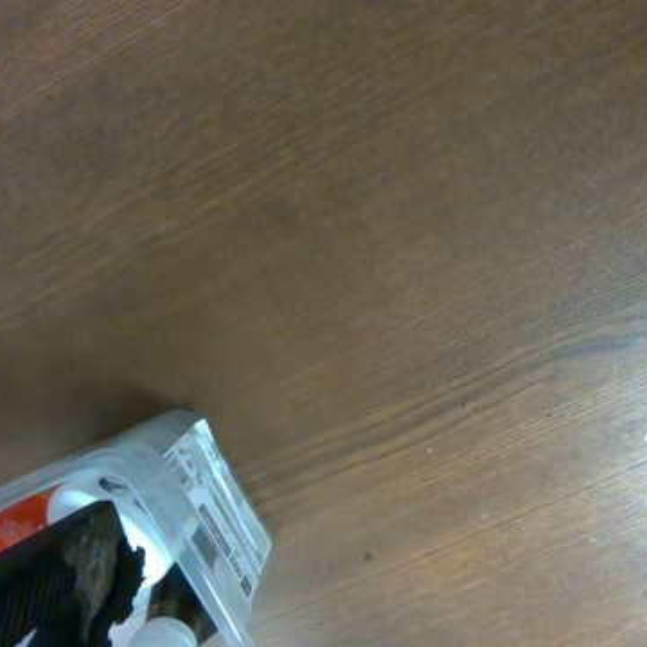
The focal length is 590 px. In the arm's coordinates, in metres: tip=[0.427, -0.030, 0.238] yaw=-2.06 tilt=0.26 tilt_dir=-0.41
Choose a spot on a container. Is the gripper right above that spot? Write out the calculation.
Container: at (155, 469)
Going straight down, the gripper lands at: (415, 308)
Offset right in the picture ≈ -0.122 m
Offset up in the picture ≈ -0.067 m
Picture right, in the arm's axes = (cos(yaw), sin(yaw)) = (cos(-2.06), sin(-2.06)) = (-0.470, -0.883)
Picture up, in the arm's axes = (-sin(yaw), cos(yaw)) = (0.883, -0.470)
Move = offset right × picture right + offset up × picture up = -0.122 × (-0.470, -0.883) + (-0.067) × (0.883, -0.470) = (-0.002, 0.139) m
Goal = tip + move = (0.427, -0.030) + (-0.002, 0.139) = (0.425, 0.109) m
Distance to move = √((-0.002)² + 0.139²) = 0.139 m
Lined up (within 0.02 m)? 0.139 ≥ 0.02, so no
